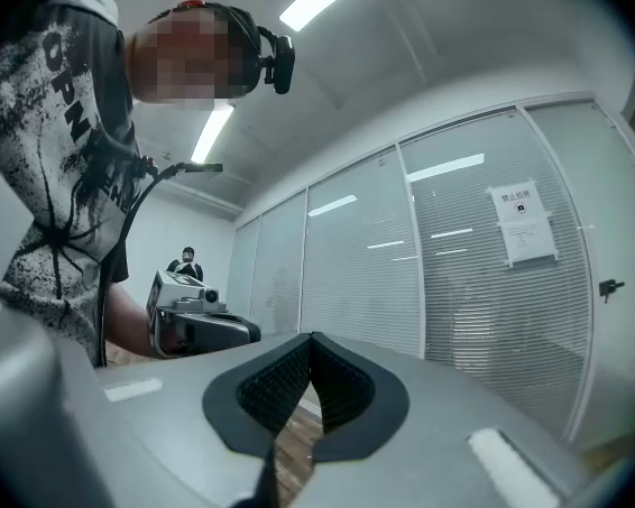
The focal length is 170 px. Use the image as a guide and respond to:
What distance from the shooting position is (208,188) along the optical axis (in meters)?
2.709

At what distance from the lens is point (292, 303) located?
1672 mm

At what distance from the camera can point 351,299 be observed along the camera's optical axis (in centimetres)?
126.5

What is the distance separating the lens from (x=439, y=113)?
3.364ft

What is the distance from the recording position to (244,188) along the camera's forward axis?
3210 mm

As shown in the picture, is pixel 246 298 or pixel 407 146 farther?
pixel 246 298

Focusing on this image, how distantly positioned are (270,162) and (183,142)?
1.551 m

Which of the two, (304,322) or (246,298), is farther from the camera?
(246,298)

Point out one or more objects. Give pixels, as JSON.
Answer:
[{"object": "notice", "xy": [521, 224]}]

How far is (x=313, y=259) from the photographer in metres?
1.613

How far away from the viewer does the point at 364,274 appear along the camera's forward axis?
4.099 feet

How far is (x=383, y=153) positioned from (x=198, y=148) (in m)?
2.209

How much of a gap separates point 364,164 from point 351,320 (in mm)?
1388

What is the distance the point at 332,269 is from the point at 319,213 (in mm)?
620

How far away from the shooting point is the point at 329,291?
1418mm

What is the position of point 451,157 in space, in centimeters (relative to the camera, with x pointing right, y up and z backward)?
(98.7, 70.2, -94.8)

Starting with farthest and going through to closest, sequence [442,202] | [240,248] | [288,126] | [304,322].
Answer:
[240,248], [288,126], [304,322], [442,202]

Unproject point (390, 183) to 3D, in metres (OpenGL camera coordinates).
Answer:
(0.597, 0.570, -1.248)
